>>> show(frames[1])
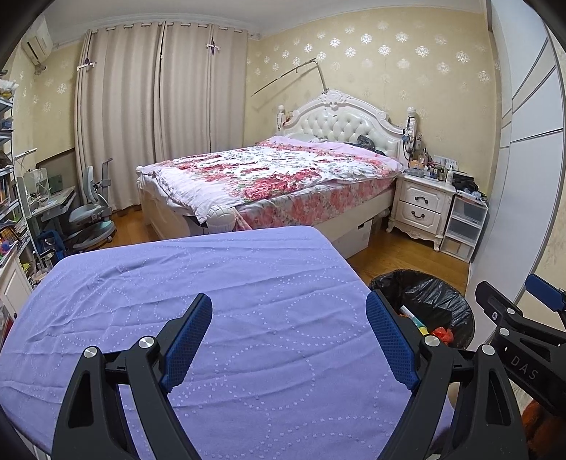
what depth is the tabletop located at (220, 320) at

roughly 0.9 ft

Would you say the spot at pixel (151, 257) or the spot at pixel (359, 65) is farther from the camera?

the spot at pixel (359, 65)

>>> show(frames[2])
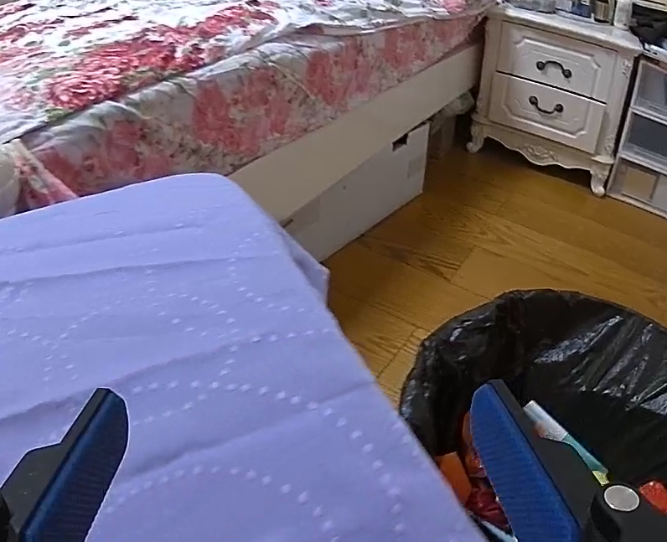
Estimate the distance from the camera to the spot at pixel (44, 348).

roughly 0.8 ft

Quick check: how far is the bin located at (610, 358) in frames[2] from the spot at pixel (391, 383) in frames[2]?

roughly 2.2 ft

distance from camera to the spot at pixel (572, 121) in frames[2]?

roughly 5.0 ft

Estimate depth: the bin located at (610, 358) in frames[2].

roughly 1.2 ft

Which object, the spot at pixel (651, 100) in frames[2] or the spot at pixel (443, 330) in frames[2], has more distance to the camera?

the spot at pixel (651, 100) in frames[2]

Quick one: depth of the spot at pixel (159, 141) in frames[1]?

roughly 7.7 ft

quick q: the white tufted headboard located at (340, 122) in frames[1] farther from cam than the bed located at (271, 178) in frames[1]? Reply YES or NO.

YES

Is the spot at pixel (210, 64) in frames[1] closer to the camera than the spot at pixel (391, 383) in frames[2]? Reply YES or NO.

NO

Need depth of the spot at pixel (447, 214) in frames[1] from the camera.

roughly 4.8 ft

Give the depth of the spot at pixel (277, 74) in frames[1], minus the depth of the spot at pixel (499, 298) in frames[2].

7.7 ft

